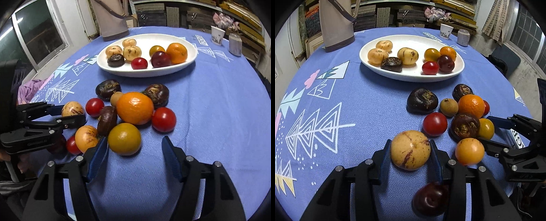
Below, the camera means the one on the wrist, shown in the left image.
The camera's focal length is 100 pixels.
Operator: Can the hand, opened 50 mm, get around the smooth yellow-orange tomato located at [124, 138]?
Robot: Yes
